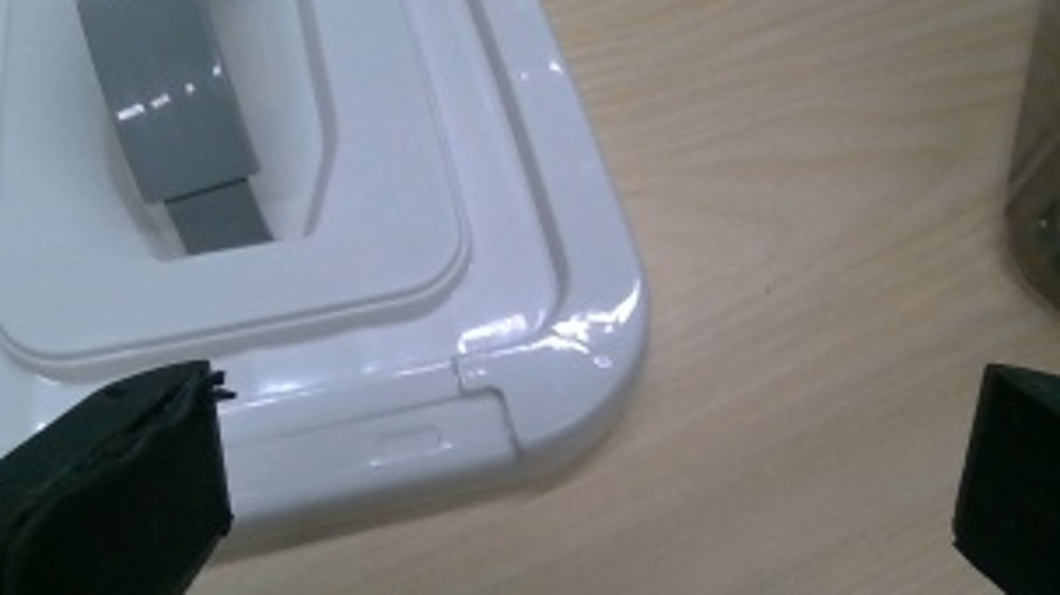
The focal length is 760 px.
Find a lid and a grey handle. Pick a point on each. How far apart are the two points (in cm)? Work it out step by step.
Lid: at (218, 246), depth ~ 16.1 cm
Grey handle: at (169, 89), depth ~ 15.1 cm
Gap across the image ~ 3.1 cm
Depth gap = 16.1 - 15.1 = 1.0 cm
Straight-line distance = sqrt(gap across the image**2 + depth gap**2) = sqrt(3.1**2 + 1.0**2) = 3.3 cm
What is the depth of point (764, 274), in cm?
18.1
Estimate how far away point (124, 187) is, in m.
0.170
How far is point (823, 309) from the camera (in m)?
0.178
